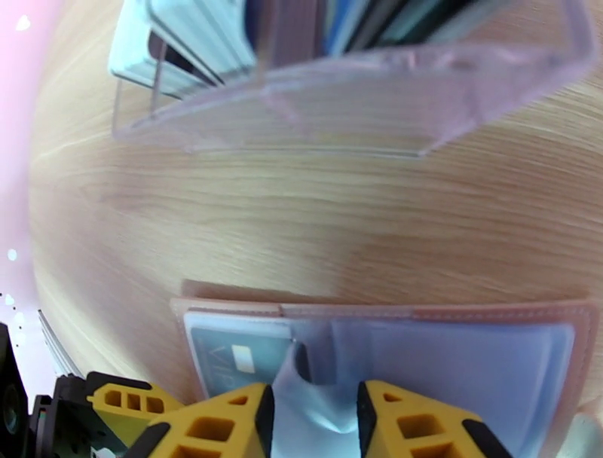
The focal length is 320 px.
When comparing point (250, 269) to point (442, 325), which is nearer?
point (442, 325)

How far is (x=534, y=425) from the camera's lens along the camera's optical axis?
66mm

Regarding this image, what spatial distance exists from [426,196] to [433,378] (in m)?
0.053

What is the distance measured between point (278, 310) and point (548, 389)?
9.5cm

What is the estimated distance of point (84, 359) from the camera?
0.869 feet

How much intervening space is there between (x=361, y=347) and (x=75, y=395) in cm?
14.3

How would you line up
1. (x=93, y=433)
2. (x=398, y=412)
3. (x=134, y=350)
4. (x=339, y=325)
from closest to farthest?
1. (x=398, y=412)
2. (x=339, y=325)
3. (x=93, y=433)
4. (x=134, y=350)

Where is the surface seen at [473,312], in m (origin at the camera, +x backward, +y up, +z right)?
(-0.077, -0.021, 0.044)

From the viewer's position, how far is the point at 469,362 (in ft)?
0.250

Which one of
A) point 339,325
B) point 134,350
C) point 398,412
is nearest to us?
point 398,412

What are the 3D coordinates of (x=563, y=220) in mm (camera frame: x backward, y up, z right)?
(-62, 4, 65)

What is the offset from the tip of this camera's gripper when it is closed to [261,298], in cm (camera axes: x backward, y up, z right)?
(-2.2, 2.7, -2.0)

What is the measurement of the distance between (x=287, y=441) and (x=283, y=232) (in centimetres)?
8.4

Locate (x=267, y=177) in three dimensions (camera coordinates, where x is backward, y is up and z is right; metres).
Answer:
(-0.103, 0.019, -0.015)

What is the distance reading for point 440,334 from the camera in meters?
0.080

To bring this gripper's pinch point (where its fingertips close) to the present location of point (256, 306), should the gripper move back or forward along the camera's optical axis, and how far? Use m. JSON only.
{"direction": "forward", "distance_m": 0.023}

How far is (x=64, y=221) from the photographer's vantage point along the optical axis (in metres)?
0.224

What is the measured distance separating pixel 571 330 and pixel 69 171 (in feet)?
1.067

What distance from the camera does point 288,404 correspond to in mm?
102

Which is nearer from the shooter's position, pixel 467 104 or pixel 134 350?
pixel 467 104

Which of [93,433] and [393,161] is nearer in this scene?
[393,161]

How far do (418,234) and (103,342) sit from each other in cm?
25.6

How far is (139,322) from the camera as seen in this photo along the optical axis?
6.48 inches

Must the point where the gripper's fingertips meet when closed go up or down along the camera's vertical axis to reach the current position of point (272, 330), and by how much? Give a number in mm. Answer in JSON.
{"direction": "up", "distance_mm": 17}

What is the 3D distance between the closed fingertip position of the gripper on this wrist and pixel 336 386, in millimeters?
9

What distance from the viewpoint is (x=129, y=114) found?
143mm

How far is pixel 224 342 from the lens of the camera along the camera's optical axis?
115 mm
